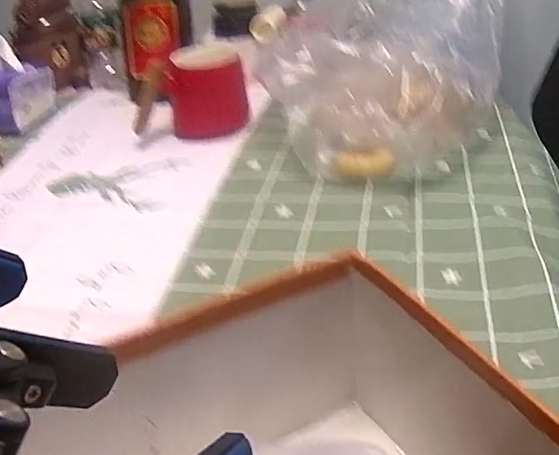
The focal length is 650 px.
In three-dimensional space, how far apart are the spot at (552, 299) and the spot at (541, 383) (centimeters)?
It comes to 9.0cm.
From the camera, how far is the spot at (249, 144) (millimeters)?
I'd estimate 736mm.
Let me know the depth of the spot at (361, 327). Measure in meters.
0.344m from the camera.
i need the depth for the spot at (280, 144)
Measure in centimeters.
Somewhere near 72.7cm.
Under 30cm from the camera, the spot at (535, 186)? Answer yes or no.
no
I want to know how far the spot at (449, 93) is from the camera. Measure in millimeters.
The depth is 573mm.
